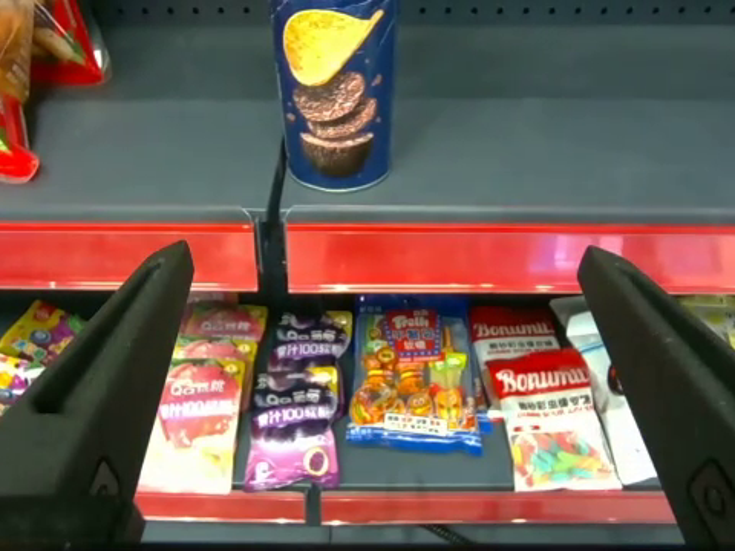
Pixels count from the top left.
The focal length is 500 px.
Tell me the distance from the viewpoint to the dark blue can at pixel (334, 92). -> 254 mm
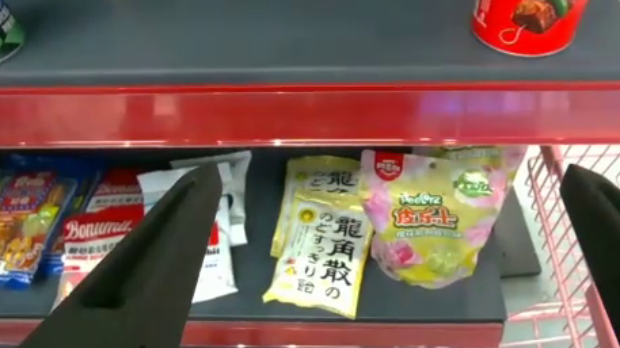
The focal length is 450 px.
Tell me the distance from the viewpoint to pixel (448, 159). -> 508 mm
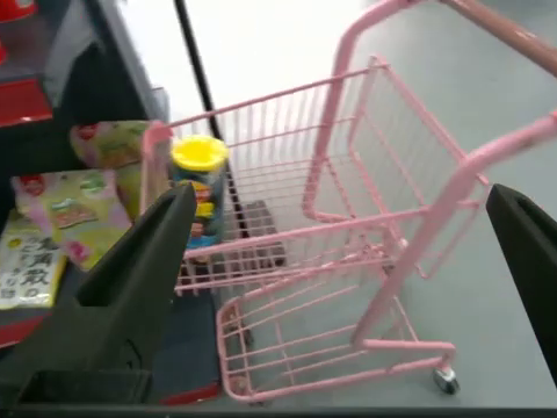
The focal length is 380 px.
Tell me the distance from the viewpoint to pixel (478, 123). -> 1838 mm
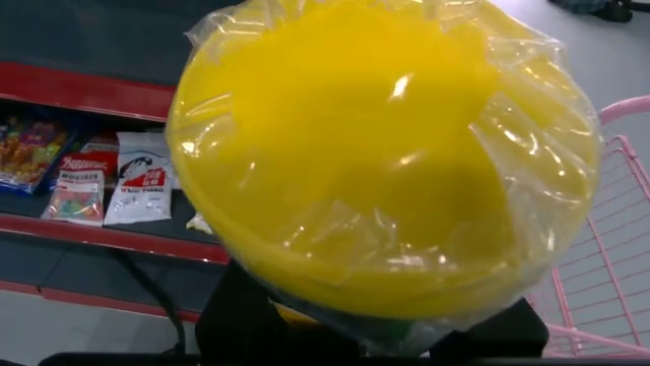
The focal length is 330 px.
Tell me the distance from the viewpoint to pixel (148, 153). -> 756 mm
